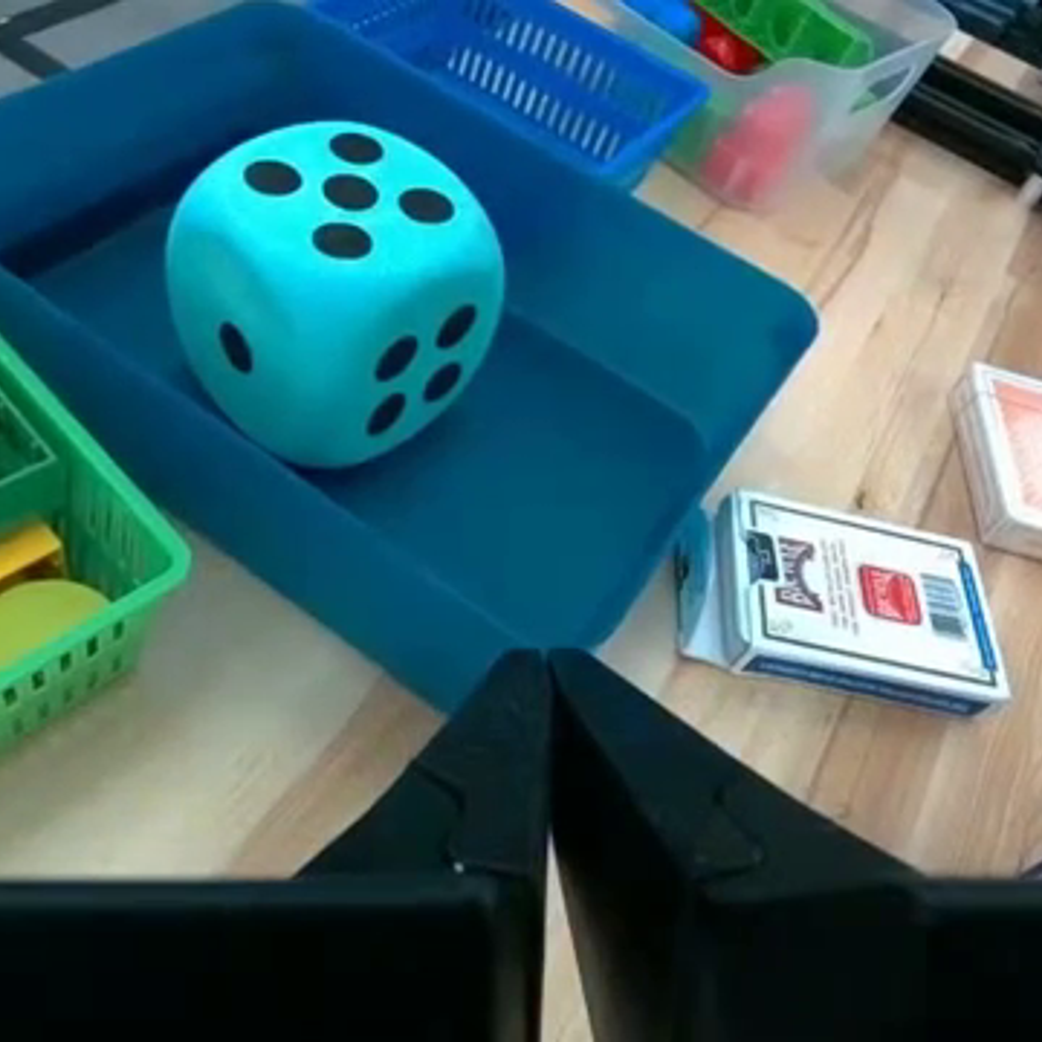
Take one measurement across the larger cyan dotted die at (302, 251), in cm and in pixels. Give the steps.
Actual size ≈ 10.6 cm
Opposite edges: (217, 156), (445, 410)
Apparent size = √((445 − 217)² + (410 − 156)²) = 341 px
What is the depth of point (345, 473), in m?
0.323
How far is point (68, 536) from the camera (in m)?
0.259
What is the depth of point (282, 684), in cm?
27.4
